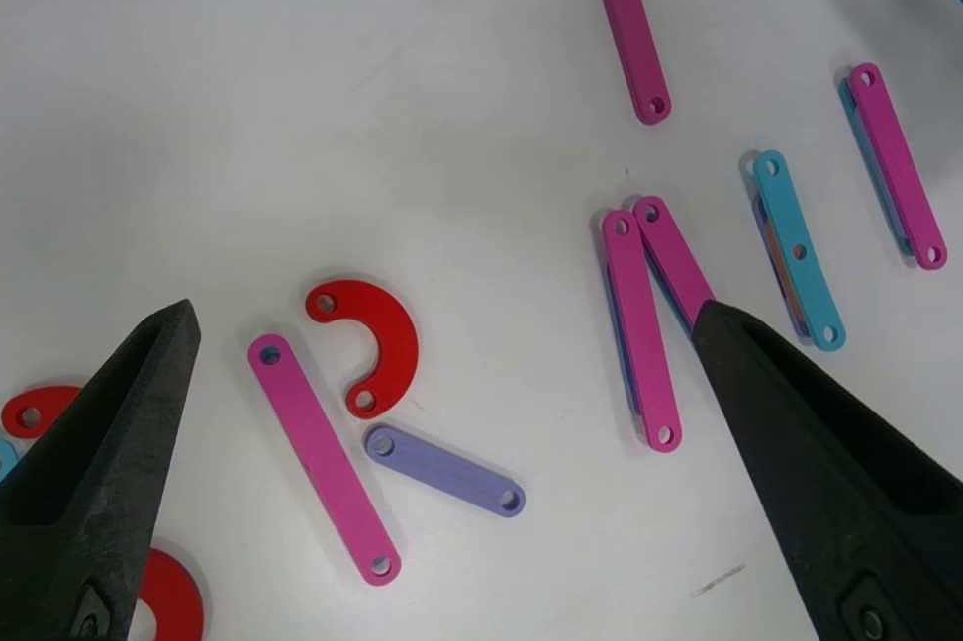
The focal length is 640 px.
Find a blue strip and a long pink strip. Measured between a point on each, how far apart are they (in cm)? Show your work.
Blue strip: pixel (775, 183), depth ≈ 35.7 cm
Long pink strip: pixel (621, 235), depth ≈ 33.3 cm
Gap across the image ≈ 10.2 cm
Depth gap = 35.7 − 33.3 = 2.4 cm
Distance = √(gap across the image² + depth gap²) = √(10.2² + 2.4²) = 10.5 cm
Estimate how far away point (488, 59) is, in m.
0.33
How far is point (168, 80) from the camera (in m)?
0.30
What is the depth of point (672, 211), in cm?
35.2
